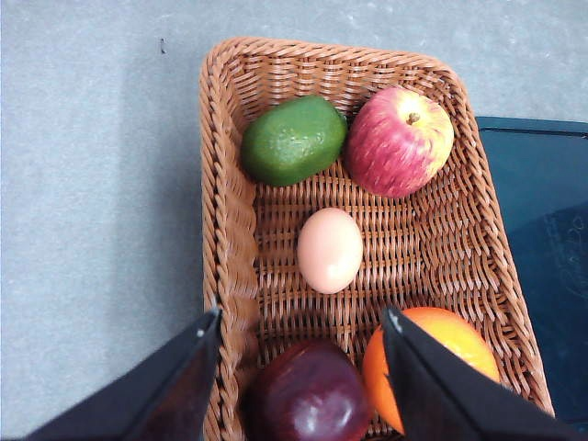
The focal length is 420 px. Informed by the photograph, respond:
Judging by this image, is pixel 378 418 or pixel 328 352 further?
pixel 378 418

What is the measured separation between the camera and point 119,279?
279 mm

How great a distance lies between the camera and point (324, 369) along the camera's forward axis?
0.721 feet

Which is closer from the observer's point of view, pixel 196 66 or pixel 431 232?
pixel 431 232

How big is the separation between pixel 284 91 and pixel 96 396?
0.902 feet

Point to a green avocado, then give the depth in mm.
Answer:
(294, 140), 270 mm

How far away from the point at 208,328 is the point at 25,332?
8.26 inches

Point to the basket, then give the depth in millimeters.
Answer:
(231, 239), 247 millimeters

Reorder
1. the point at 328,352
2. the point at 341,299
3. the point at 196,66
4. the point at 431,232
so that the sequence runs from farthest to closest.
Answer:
the point at 196,66, the point at 431,232, the point at 341,299, the point at 328,352

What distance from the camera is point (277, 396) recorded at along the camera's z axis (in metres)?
0.21

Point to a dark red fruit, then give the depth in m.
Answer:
[308, 396], 0.212 m

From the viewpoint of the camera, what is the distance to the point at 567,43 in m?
0.47

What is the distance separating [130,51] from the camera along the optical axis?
1.122 feet

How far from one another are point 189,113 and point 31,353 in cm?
19.8

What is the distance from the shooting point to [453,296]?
297 millimetres

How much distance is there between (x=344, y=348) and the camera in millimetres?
285

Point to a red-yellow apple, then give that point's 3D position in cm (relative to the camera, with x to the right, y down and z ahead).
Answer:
(400, 141), at (6.1, -5.0, 27.0)

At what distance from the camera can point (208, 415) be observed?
8.10 inches

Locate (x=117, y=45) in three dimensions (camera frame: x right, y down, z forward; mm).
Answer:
(-153, -142, 341)

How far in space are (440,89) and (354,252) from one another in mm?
154

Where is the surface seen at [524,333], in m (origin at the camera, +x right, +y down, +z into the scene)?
(0.135, 0.070, 0.259)

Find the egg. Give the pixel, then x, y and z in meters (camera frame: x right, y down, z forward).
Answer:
[330, 249], at (0.016, 0.019, 0.267)
